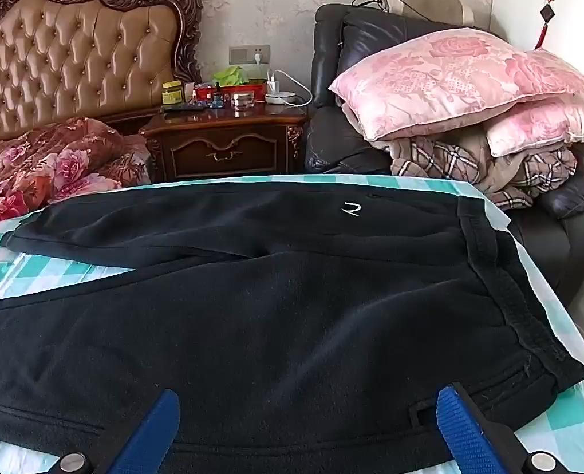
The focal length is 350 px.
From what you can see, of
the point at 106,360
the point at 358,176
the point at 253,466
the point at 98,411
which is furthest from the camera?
the point at 358,176

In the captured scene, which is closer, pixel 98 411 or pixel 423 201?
pixel 98 411

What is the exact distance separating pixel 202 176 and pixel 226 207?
0.760m

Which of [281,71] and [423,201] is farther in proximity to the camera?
[281,71]

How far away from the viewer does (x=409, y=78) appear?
77.0cm

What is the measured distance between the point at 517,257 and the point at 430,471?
304mm

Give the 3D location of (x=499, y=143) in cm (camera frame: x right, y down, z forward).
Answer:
(52.1, -26.1, 77.2)

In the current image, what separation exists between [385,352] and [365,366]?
0.075 feet

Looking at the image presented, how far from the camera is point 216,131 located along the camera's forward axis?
3.821 ft

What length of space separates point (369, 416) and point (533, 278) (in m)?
0.317

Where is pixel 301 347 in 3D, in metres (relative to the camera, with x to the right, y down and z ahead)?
(0.008, 0.097, 0.299)

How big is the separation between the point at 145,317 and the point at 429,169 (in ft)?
2.298

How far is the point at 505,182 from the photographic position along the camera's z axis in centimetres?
79.7

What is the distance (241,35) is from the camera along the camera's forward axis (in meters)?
1.367

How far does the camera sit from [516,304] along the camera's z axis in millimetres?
313

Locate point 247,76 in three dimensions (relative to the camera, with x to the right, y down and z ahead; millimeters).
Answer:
(-198, -711, 1436)

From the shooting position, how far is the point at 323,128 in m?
0.992

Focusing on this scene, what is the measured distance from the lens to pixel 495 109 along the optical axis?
2.327 ft

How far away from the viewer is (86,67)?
1280 millimetres

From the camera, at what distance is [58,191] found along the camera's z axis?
967 millimetres

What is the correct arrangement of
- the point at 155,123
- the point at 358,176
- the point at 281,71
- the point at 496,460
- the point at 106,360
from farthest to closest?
the point at 281,71
the point at 155,123
the point at 358,176
the point at 106,360
the point at 496,460

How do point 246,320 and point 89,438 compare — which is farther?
point 246,320

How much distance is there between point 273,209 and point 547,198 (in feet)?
2.717
